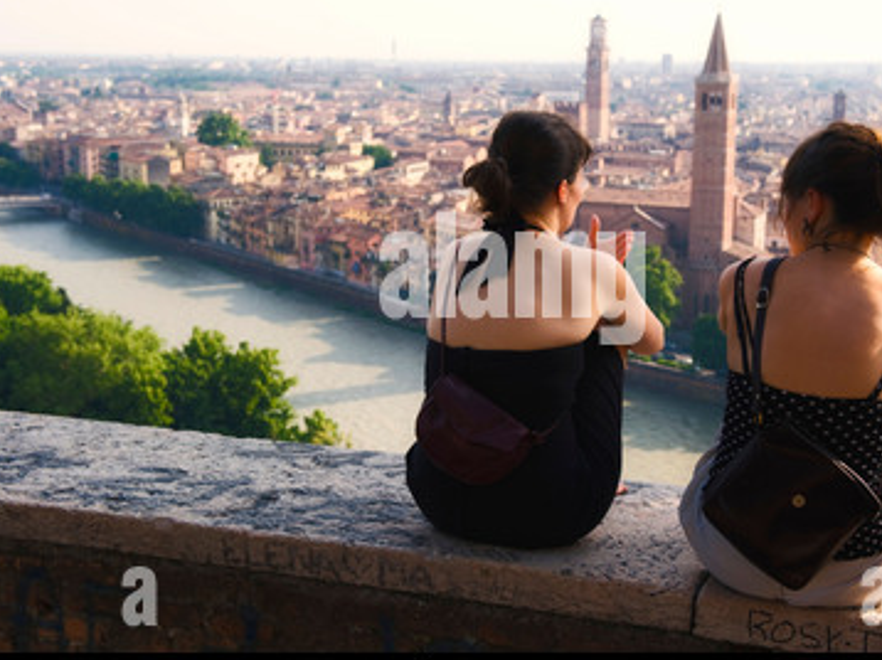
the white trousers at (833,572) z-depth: 3.50 m
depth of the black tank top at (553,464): 3.74 m
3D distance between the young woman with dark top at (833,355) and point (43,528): 1.57 m
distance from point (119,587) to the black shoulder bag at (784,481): 1.33 m
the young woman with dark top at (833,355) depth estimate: 3.51 m
